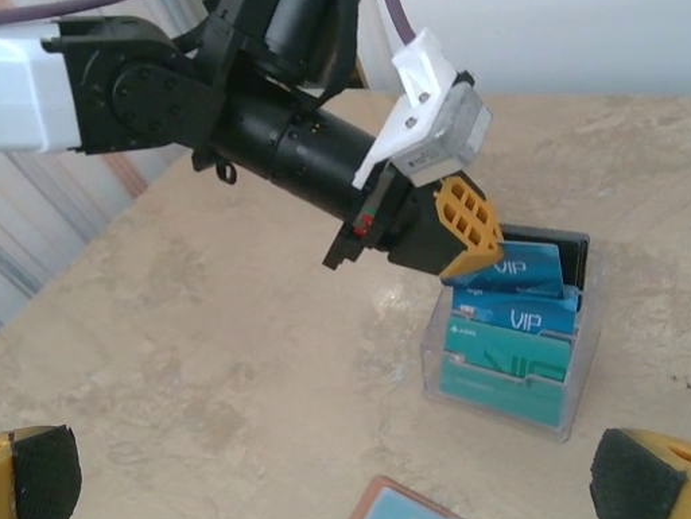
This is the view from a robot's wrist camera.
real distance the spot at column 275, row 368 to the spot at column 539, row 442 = 231 mm.
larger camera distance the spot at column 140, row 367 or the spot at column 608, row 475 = The spot at column 140, row 367.
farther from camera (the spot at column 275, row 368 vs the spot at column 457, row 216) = The spot at column 275, row 368.
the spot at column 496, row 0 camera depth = 655 mm.
